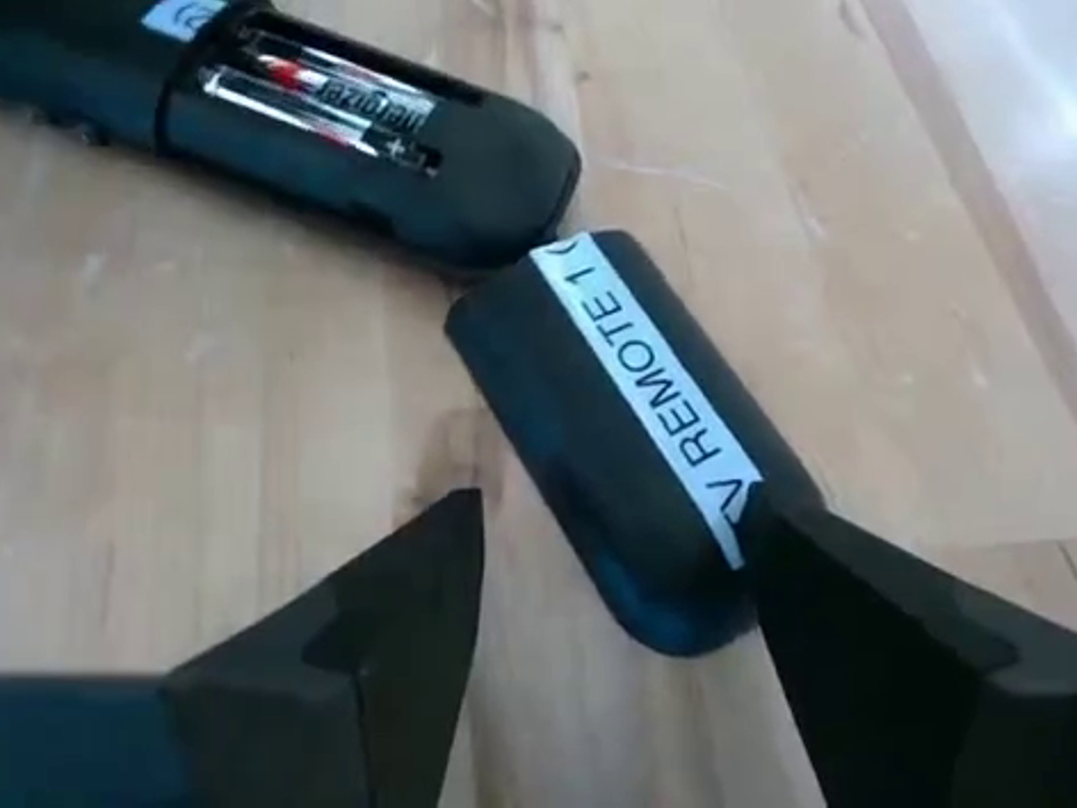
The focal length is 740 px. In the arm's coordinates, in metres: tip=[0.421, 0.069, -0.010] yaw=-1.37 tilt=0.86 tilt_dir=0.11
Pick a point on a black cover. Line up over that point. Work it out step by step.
Black cover: at (612, 443)
Going straight down, the gripper lands at: (622, 524)
Offset right in the picture ~ -0.002 m
Offset up in the picture ~ 0.010 m
Picture right, in the arm's axes = (cos(yaw), sin(yaw)) = (cos(-1.37), sin(-1.37)) = (0.199, -0.980)
Picture up, in the arm's axes = (-sin(yaw), cos(yaw)) = (0.980, 0.199)
Move = offset right * picture right + offset up * picture up = -0.002 * (0.199, -0.980) + 0.010 * (0.980, 0.199) = (0.009, 0.004) m
Target = tip + move = (0.421, 0.069) + (0.009, 0.004) = (0.430, 0.073) m
Length of the move = sqrt(0.009**2 + 0.004**2) = 0.010 m
Lined up to begin with (within 0.02 m)? 0.010 < 0.02, so yes
